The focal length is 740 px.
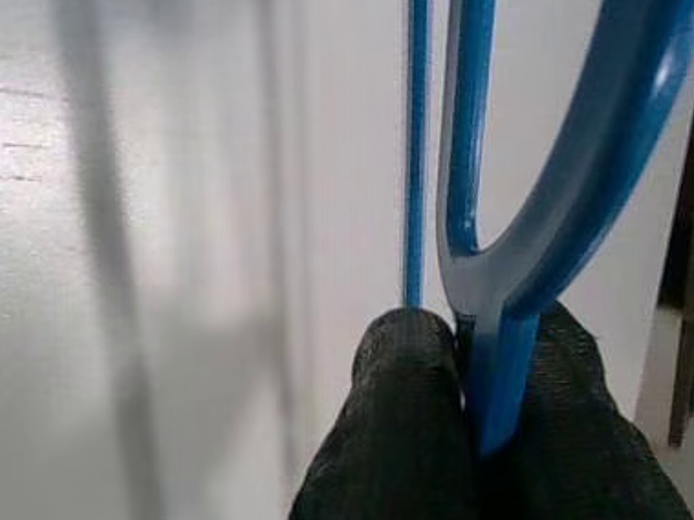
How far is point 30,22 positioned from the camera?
0.11m

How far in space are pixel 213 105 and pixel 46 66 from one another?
0.119 ft

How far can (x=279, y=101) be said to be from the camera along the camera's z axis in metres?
0.16

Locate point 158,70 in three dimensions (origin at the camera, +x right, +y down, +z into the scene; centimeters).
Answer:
(-3.4, -3.4, 13.5)

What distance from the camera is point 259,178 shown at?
0.538ft

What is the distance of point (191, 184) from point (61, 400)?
0.152 feet

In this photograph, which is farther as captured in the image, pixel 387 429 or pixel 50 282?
pixel 50 282

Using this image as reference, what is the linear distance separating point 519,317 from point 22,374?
9.4 cm

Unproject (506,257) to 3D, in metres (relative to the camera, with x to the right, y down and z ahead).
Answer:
(0.014, 0.000, 0.066)

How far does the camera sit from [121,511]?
0.506 ft

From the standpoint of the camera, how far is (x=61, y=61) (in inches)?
4.70

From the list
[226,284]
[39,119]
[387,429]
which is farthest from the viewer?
[226,284]

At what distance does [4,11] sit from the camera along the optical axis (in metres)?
0.11

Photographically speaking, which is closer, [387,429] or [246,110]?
[387,429]

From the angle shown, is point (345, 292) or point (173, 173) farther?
point (345, 292)

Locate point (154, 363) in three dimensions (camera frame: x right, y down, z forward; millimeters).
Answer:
(-38, 21, 151)

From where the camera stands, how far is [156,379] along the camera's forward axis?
15.3 cm

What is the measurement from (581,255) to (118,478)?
0.12 meters

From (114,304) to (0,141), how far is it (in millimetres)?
37

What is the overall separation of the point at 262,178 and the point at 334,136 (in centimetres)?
2.6

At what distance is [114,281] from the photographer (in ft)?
0.45

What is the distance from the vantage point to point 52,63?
11.8 cm

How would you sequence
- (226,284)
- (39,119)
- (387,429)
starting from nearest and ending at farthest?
(387,429), (39,119), (226,284)
